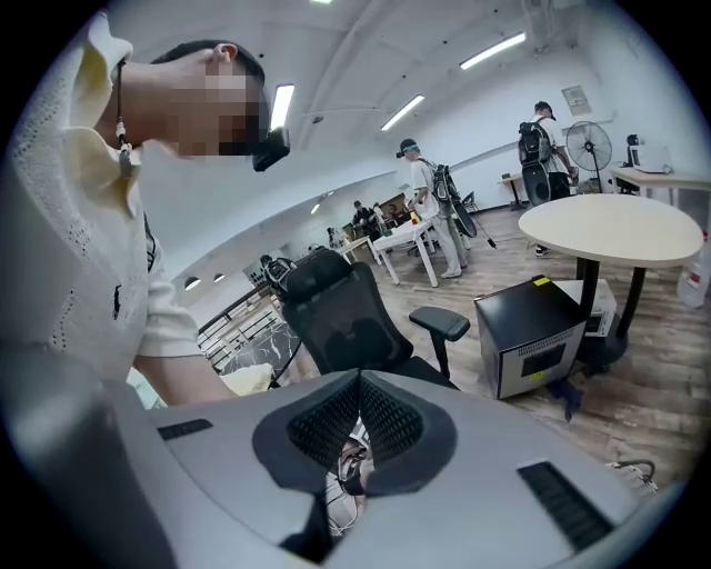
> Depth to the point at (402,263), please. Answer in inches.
142.7
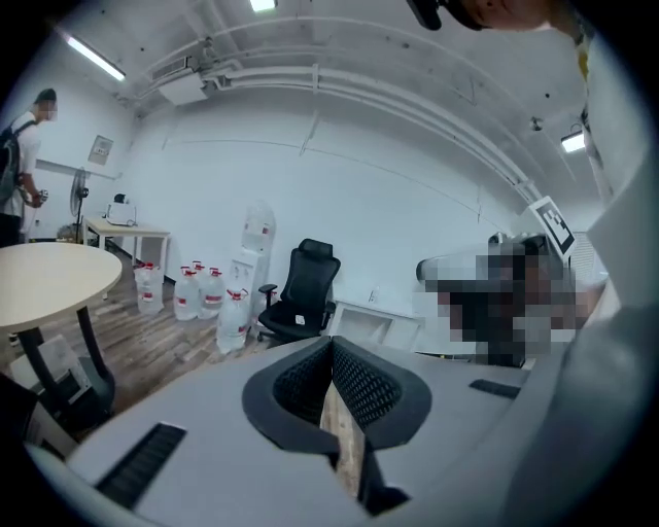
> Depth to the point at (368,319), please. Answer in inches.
70.5
